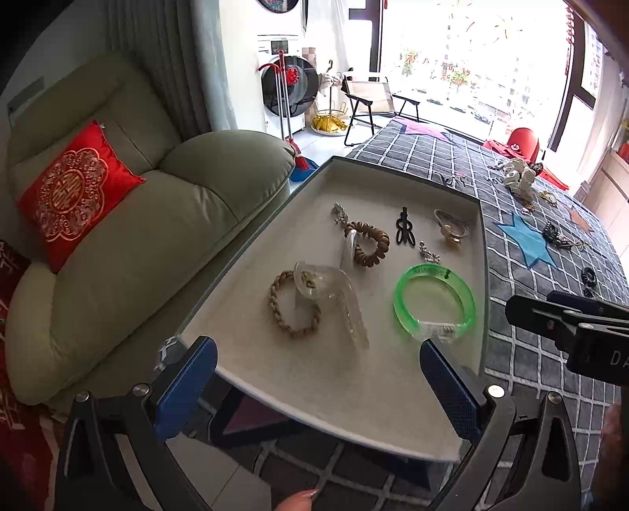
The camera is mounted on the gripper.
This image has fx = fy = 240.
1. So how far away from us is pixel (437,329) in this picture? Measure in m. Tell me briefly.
About 0.170 m.
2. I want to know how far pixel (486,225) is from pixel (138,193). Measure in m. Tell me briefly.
It's about 0.763 m.
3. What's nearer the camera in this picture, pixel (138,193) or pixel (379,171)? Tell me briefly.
Pixel (379,171) is nearer.
